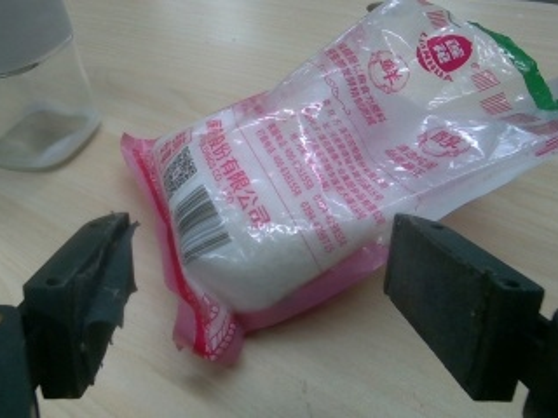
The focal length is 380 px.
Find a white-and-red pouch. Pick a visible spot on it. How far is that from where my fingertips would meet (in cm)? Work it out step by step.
Where the fingertips would meet: at (254, 231), depth ≈ 11.2 cm
White-and-red pouch: at (419, 114), depth ≈ 16.1 cm
Forward = object depth − fingertip depth = 16.1 − 11.2 = 4.9 cm
Right of the fingertips ≈ 7.4 cm
Down from the fingertips ≈ -4.7 cm
Distance = √(forward² + right² + down²) = √(4.9² + 7.4² + (-4.7)²) = 10.0 cm
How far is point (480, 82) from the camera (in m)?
0.166
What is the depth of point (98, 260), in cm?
7.6
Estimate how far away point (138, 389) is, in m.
0.151
